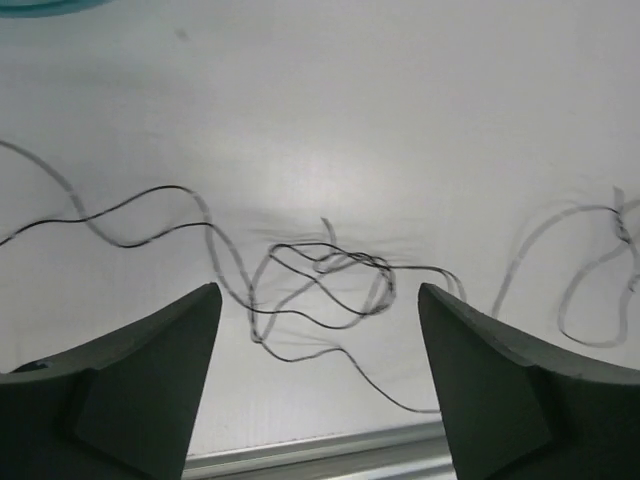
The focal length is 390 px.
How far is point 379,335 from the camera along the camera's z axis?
0.296 m

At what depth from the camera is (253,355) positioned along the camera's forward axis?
10.68 inches

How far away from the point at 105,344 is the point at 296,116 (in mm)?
187

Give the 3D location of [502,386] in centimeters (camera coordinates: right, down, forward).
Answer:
(4.1, 2.9, 7.9)

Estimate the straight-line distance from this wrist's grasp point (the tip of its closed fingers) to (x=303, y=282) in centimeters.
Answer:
11.9

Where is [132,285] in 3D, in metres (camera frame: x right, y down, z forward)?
(-0.106, 0.022, 0.238)

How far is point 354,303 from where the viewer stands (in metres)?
0.283

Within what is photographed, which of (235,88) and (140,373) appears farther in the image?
(235,88)

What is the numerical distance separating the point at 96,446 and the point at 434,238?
25.9 centimetres

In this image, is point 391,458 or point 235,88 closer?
point 235,88

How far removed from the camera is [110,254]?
230mm

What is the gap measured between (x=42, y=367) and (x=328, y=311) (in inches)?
8.51

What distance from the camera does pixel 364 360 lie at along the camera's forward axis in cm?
29.8

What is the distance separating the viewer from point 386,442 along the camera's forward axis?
1.068 feet

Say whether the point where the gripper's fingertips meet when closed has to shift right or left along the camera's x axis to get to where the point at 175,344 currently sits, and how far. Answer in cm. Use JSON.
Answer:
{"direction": "left", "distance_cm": 3.4}

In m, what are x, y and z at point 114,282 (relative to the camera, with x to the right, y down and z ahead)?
(-0.115, 0.020, 0.234)

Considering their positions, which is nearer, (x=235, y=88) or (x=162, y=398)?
(x=162, y=398)

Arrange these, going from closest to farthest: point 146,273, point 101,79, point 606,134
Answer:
1. point 101,79
2. point 146,273
3. point 606,134

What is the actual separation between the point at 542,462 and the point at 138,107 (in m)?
0.232

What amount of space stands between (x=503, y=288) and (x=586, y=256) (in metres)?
0.093

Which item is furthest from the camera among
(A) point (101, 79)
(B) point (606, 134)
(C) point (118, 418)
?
(B) point (606, 134)

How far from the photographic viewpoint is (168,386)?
10.2 cm

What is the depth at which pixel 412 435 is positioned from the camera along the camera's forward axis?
331 millimetres

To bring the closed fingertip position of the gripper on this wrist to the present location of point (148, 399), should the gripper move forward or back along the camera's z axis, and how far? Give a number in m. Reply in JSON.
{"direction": "back", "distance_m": 0.058}

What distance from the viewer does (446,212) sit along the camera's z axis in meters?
0.286

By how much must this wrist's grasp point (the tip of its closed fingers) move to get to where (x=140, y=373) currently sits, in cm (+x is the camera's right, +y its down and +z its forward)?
(-3.5, 1.1, -6.2)

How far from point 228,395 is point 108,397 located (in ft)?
0.700
